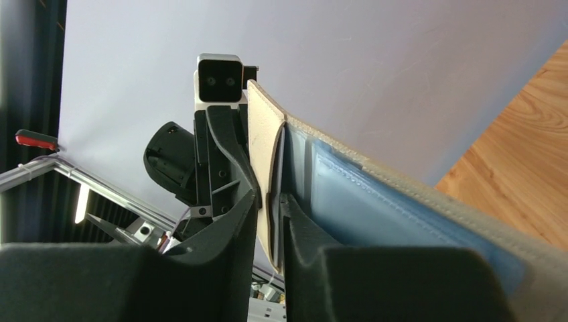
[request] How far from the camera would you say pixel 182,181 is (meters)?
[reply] The depth is 0.329 m.
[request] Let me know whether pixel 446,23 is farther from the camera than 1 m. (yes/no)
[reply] No
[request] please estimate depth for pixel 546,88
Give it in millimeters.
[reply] Its depth is about 461 mm.
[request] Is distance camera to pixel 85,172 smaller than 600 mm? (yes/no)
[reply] No
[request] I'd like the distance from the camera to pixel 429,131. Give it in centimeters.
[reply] Maybe 61.1 cm.
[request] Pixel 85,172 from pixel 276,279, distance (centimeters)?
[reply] About 66.3 cm, straight-line.
